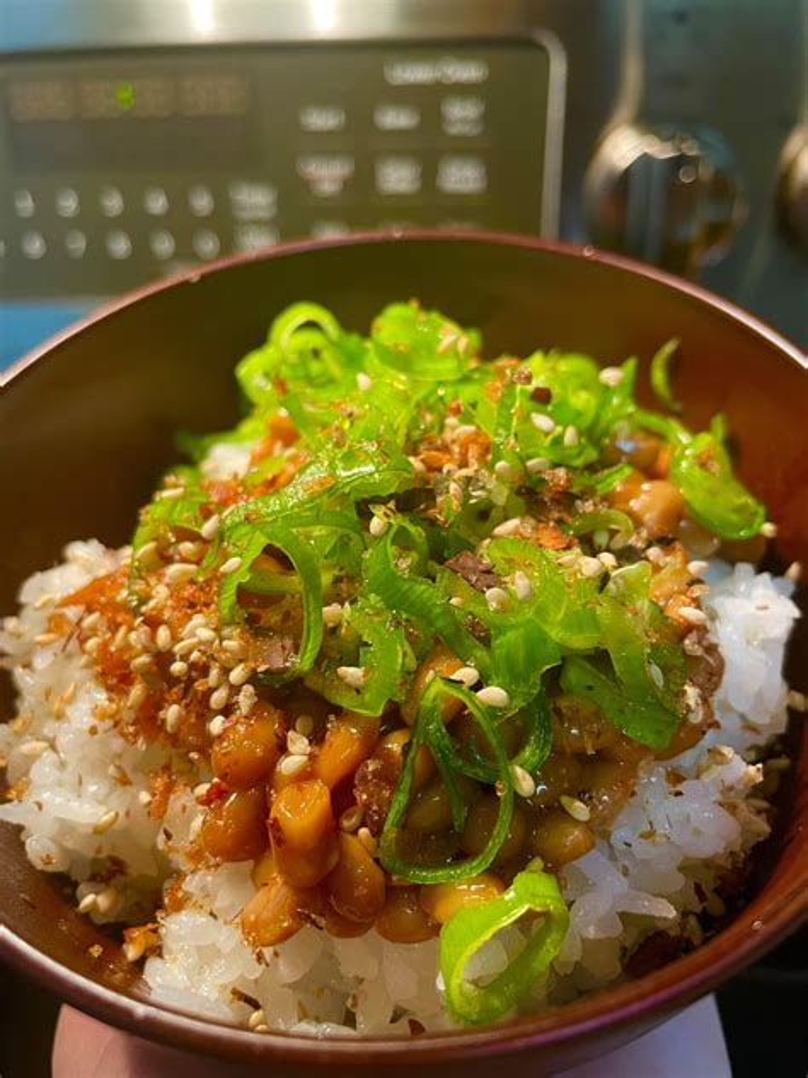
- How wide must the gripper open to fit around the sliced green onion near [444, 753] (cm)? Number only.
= 1.4
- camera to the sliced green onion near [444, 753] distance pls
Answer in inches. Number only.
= 8.3
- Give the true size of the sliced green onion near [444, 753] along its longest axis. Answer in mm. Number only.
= 25
